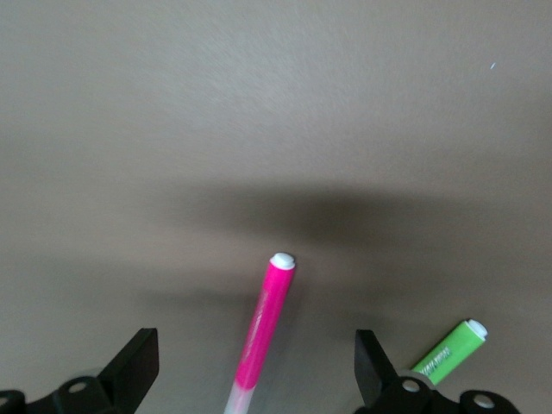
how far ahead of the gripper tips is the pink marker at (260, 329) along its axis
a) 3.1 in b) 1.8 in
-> b
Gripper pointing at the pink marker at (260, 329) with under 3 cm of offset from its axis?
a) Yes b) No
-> a
